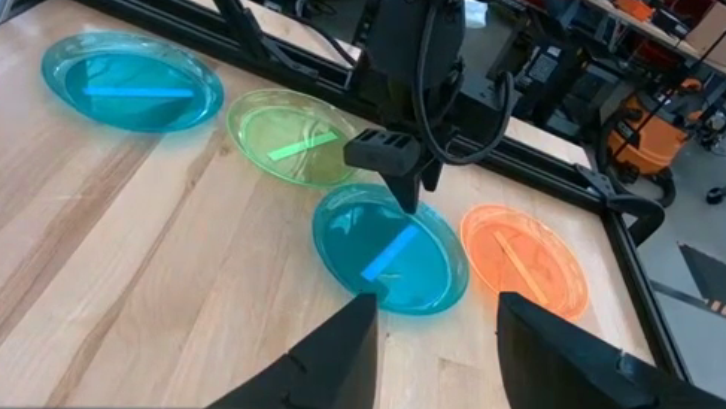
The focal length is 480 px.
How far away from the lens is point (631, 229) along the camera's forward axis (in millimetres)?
658

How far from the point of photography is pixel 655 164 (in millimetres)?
2768

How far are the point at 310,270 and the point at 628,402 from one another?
0.354m

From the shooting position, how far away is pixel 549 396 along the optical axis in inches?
2.99

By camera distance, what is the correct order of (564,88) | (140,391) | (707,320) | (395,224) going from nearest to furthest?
(140,391) < (395,224) < (707,320) < (564,88)

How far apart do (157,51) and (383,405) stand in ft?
1.398

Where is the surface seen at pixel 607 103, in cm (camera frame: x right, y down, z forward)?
(143.7, -59.0, 279.4)

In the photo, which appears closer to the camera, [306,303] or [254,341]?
[254,341]

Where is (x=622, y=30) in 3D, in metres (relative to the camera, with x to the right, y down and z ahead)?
(1.731, -1.157, 3.184)

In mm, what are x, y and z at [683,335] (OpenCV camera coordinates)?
(1392, 566, 1995)

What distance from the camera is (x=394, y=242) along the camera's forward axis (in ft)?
1.511

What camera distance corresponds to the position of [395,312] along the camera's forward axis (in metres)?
0.401

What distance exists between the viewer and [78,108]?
42.8 cm

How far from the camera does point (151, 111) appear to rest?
46.5cm

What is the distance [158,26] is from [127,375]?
0.410 meters

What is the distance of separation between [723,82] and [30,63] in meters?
3.448

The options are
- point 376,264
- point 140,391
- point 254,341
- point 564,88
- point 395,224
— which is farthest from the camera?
point 564,88

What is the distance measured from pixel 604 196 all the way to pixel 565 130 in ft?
7.676

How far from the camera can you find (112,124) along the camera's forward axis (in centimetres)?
43.3

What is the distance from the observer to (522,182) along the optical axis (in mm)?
635

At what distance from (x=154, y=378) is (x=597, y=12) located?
350.0 centimetres

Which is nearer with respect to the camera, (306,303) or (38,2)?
(306,303)

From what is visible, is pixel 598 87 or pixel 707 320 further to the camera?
pixel 598 87
